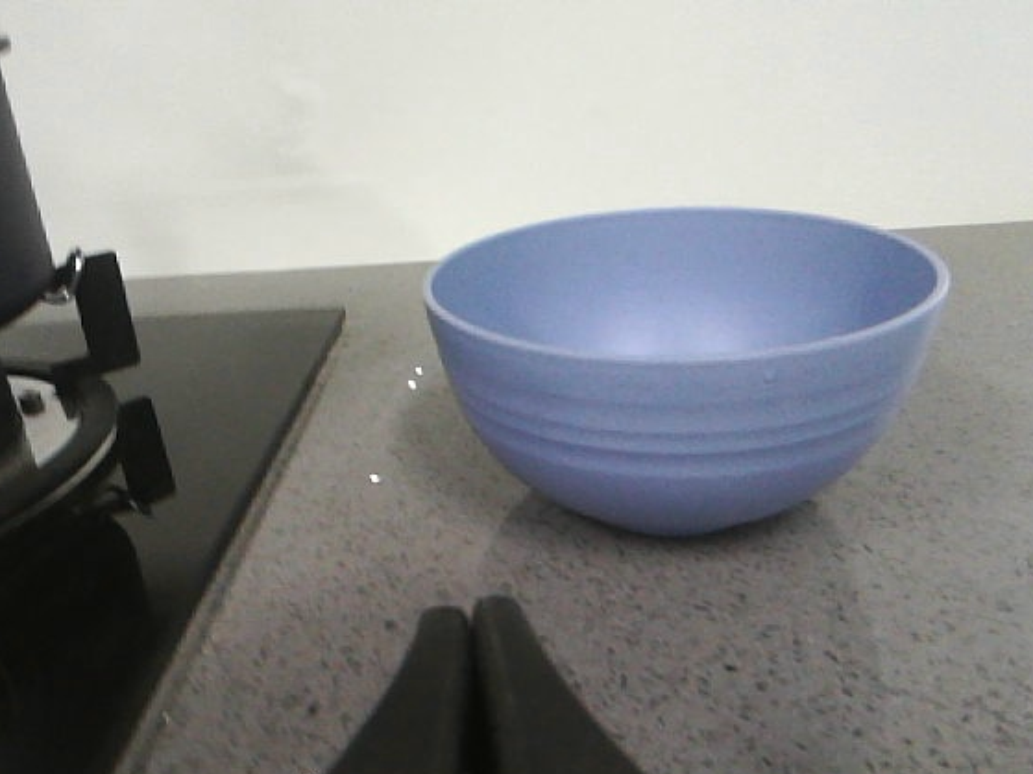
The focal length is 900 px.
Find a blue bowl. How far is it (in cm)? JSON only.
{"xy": [690, 361], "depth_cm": 20.5}
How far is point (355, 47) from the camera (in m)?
0.528
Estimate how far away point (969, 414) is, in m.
0.332
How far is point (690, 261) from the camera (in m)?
0.340
